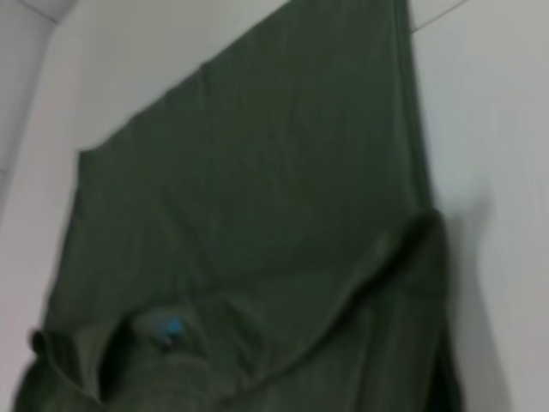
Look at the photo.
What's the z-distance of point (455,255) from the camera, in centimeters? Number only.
29
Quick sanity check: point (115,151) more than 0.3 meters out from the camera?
Yes.
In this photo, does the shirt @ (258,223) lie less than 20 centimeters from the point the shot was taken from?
No.
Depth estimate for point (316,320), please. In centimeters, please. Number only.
34
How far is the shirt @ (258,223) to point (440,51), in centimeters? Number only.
18
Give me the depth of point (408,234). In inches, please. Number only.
12
